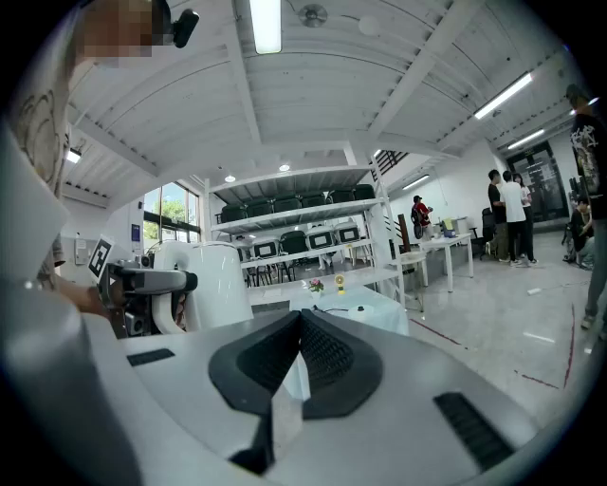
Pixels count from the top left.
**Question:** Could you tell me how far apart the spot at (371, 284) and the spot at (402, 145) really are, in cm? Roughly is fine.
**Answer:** 275

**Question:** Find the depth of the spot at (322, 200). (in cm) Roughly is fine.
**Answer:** 158

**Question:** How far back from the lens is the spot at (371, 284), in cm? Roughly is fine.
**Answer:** 212

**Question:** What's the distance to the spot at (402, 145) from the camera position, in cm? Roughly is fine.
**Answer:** 222

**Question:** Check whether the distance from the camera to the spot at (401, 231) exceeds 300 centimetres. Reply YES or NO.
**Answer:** YES

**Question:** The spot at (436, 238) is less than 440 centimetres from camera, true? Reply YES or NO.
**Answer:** YES

